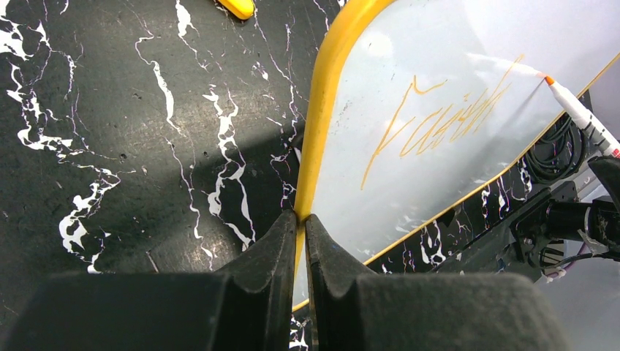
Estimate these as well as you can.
Calculate the distance from the surface at (241, 72) to the surface at (384, 269). Answer in millimeters.
268 mm
What's the z-distance of the surface at (104, 170) from the camera? Answer in millimeters.
242 mm
What's the distance between the surface at (104, 170) and the surface at (561, 251)? Answer in millimeters.
670 mm
Pick the nearer of the surface at (581, 25) and the surface at (241, 72).
the surface at (581, 25)
What's the depth to the surface at (561, 251)? Answer in millimeters.
530 mm
If I drew a straight line from the surface at (581, 25) to the surface at (477, 213), how long would it be? Answer in millimeters.
327 mm
quick q: the surface at (384, 269) under 760 mm from the cam? Return a boolean.
true
